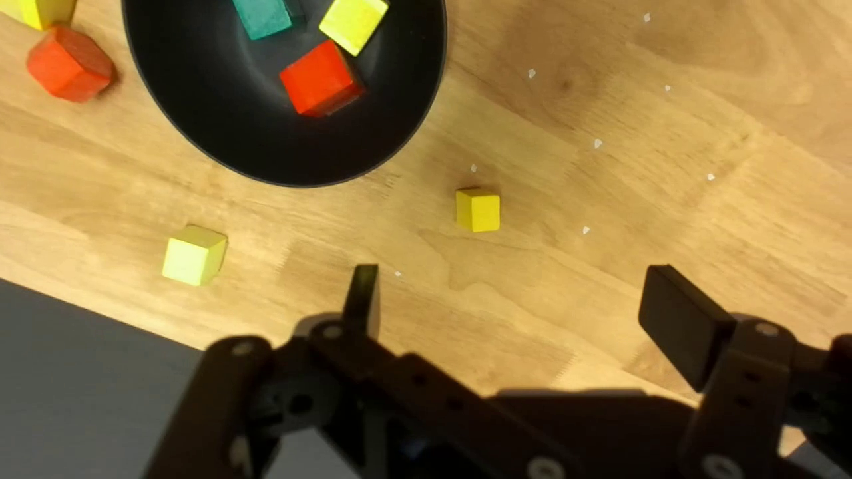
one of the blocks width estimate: 34 millimetres
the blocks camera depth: 358 millimetres
